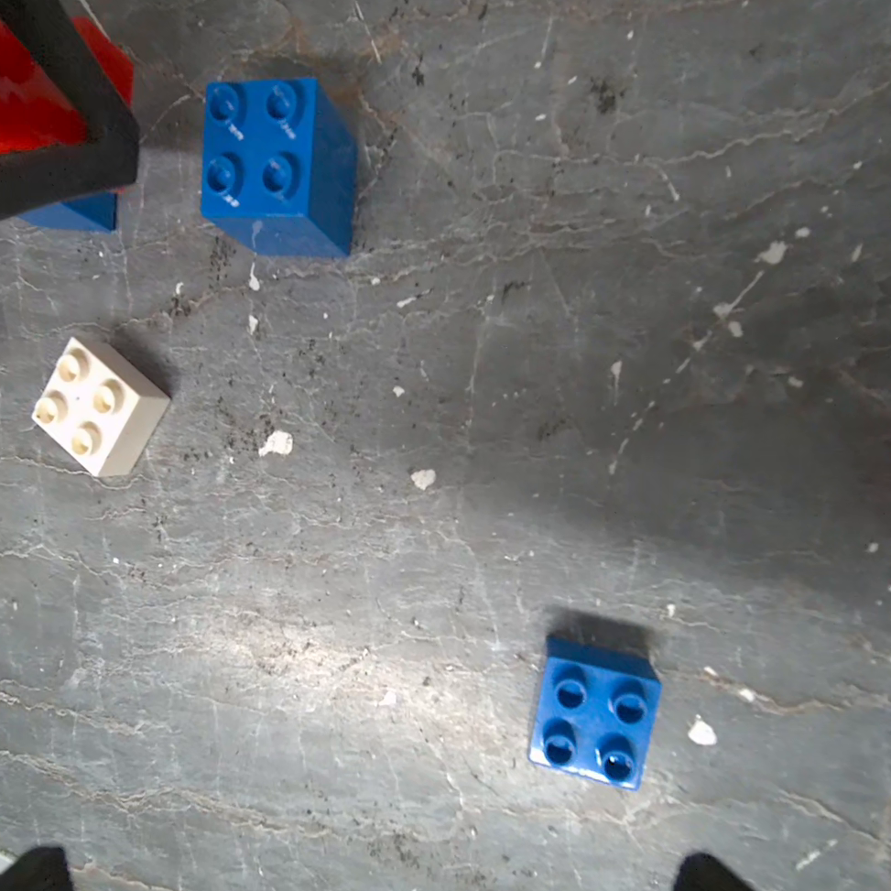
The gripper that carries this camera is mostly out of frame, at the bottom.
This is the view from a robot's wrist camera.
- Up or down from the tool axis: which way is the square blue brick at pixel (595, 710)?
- Down.
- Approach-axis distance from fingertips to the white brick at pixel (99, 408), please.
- 0.135 meters.
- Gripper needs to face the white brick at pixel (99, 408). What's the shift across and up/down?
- Left: 0.094 meters, up: 0.030 meters.
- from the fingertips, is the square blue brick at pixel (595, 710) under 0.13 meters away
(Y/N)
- Y.
